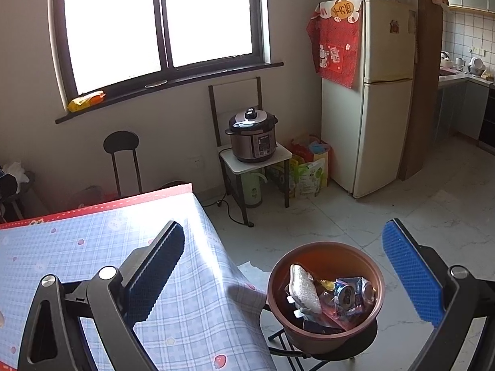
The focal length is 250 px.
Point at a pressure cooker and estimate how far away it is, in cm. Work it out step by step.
Position in the image: (252, 135)
Opposite edges: (250, 162), (251, 107)
Apparent span = √((251 - 250)² + (162 - 107)²) = 55 px
Real span ≈ 32.4 cm
Depth = focal length · real span / apparent span = 250 · 32.4 / 55 = 147.3 cm
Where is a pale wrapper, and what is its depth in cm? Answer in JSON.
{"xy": [302, 286], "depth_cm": 45.3}
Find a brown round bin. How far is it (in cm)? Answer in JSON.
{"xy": [324, 300], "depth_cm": 47.0}
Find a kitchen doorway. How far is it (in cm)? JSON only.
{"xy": [423, 38], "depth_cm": 137.2}
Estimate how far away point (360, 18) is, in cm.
120.8
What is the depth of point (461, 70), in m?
2.445
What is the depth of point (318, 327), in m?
0.394
